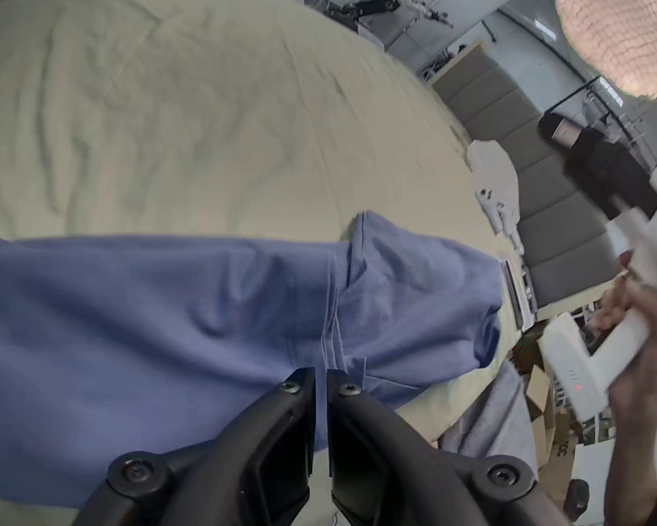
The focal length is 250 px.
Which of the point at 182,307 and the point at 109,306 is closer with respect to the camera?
the point at 109,306

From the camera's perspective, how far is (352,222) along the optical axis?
219 millimetres

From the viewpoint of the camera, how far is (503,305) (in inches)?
16.02

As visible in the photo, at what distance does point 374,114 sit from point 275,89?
0.630 feet

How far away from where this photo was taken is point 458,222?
1.291ft

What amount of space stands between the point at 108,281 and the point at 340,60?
1.728 feet

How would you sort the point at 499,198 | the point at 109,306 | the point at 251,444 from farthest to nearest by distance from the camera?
the point at 499,198
the point at 109,306
the point at 251,444

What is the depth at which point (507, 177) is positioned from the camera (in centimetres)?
64.6

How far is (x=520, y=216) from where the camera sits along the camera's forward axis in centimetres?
73.1

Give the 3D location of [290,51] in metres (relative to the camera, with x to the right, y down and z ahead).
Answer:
(-0.057, -0.321, 0.292)

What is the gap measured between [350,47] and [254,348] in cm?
70.6

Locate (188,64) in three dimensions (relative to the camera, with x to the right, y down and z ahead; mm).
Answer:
(-134, -190, 168)

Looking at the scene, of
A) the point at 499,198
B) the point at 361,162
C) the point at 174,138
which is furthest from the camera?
the point at 499,198

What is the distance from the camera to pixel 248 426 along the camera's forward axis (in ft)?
0.21

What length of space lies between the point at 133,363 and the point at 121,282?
40 millimetres

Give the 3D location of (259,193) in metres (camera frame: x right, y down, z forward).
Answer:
(-0.049, -0.049, 0.170)

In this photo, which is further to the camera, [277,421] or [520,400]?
[520,400]

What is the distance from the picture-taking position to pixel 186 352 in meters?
0.11

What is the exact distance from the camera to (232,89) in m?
0.19

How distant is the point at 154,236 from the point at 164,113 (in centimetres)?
10.2

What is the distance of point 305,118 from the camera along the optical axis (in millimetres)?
237

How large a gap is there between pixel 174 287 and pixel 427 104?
87.8cm

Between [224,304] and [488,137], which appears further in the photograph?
[488,137]
